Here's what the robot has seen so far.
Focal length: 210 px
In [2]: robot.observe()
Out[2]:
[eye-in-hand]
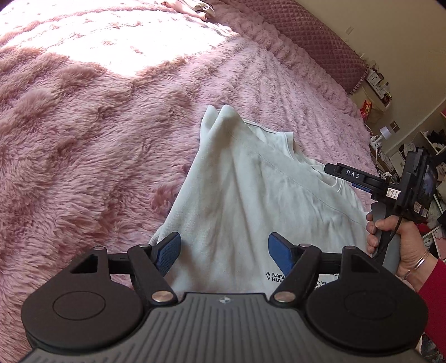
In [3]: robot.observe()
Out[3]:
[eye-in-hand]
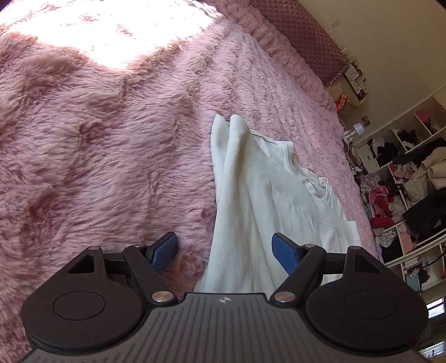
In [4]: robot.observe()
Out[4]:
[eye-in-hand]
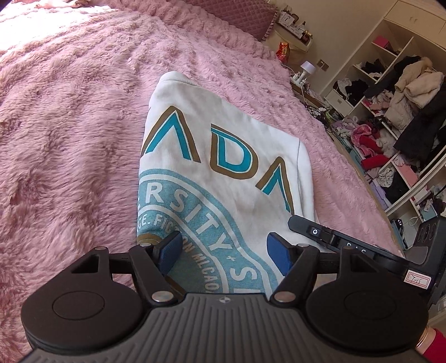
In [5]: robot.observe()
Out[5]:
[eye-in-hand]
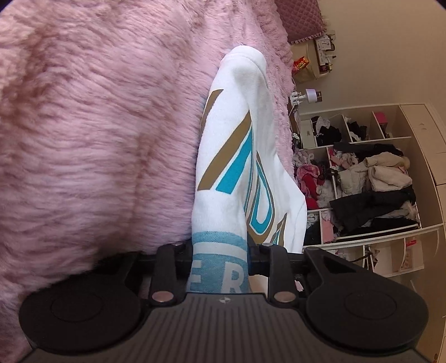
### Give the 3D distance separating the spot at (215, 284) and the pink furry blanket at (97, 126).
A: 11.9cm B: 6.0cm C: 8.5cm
C

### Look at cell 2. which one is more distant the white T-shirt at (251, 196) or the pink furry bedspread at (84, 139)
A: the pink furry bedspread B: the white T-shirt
B

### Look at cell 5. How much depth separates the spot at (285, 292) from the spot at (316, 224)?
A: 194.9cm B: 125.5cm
A

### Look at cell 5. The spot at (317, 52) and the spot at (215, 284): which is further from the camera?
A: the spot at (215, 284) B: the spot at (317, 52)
B

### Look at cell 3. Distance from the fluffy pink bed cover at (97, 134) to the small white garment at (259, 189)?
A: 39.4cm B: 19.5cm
B

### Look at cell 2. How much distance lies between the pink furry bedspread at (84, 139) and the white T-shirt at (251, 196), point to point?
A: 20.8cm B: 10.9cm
A

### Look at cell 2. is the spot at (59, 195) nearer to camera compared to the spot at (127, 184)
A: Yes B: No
A

